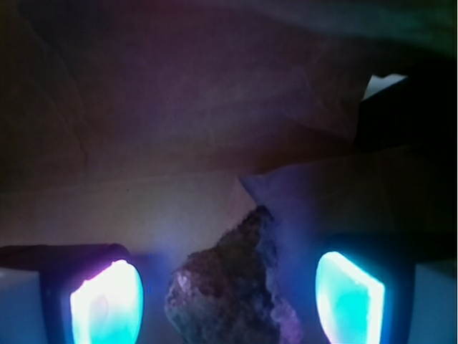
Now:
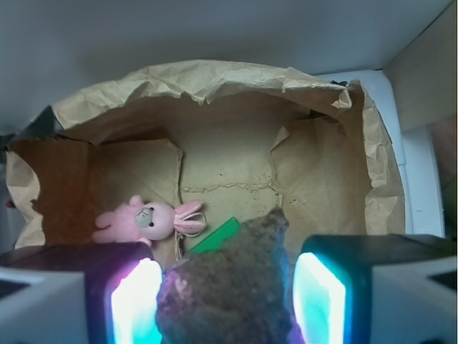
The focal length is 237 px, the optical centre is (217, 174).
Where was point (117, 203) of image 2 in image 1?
out of view
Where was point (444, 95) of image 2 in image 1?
out of view
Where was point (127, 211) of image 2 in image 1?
out of view
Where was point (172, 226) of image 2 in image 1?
out of view
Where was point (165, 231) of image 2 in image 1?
out of view
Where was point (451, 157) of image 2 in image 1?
out of view
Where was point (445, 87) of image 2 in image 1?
out of view
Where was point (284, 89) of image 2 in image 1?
moved
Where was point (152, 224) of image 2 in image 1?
out of view
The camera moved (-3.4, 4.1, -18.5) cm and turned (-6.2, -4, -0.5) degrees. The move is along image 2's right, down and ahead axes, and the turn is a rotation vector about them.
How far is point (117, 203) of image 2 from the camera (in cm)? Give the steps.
In image 1: out of view, so can't triangulate
Depth by eye ≈ 26.3 cm
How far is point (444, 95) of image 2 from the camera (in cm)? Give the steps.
In image 1: out of view, so can't triangulate
Depth by eye ≈ 18.4 cm
